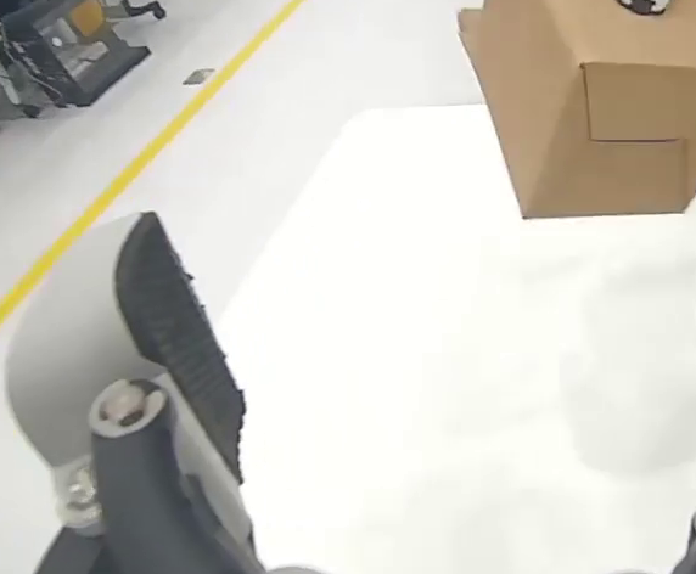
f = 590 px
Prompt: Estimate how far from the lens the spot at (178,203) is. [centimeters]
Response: Close to 203.6 centimeters.

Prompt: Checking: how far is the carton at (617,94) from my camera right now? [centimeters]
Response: Its depth is about 18.9 centimeters.

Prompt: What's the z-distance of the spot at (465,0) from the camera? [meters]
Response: I'd say 2.390 meters.

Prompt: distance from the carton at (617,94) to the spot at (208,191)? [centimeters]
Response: Somewhere around 193.3 centimeters.

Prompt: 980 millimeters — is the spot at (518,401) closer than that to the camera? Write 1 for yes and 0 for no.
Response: 1

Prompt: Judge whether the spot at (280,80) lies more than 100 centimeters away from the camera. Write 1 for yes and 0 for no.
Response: 1

